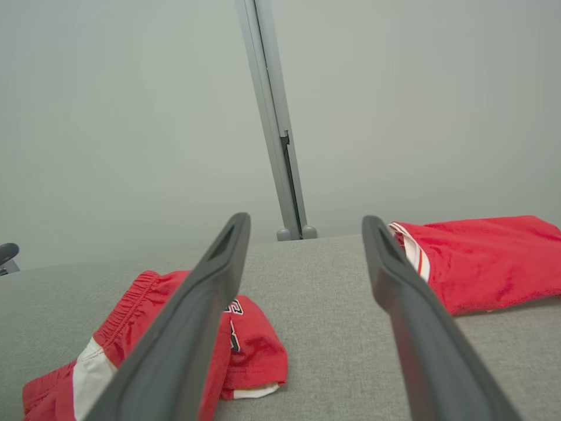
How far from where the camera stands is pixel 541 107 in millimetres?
538

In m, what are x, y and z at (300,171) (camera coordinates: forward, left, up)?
(0.711, -0.051, 0.099)

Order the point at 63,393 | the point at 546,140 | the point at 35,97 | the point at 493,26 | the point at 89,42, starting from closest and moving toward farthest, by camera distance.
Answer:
the point at 63,393
the point at 493,26
the point at 546,140
the point at 89,42
the point at 35,97

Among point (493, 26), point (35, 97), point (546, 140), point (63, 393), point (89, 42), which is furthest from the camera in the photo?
point (35, 97)

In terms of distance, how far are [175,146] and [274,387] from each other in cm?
64.5

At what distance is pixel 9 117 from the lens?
0.80 m

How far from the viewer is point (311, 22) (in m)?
0.57

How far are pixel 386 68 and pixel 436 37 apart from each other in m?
0.11

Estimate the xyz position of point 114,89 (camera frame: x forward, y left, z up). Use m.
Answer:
(0.712, 0.396, 0.292)

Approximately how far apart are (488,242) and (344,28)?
494 mm

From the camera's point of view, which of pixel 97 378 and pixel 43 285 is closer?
pixel 97 378

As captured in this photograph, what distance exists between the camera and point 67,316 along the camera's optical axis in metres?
0.40

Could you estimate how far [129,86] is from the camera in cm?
70.3

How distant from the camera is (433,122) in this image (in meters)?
0.60

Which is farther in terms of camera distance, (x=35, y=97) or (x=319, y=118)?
(x=35, y=97)

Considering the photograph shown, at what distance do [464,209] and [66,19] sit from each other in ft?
3.42

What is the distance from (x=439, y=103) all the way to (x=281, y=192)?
1.375 feet

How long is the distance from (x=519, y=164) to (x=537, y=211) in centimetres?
13.8

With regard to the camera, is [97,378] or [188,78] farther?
[188,78]

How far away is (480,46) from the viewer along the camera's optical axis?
20.54 inches

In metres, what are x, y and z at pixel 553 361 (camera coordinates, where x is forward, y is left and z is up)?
(0.205, -0.223, -0.125)

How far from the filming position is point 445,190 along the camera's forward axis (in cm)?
65.5

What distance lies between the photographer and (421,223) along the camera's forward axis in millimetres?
701
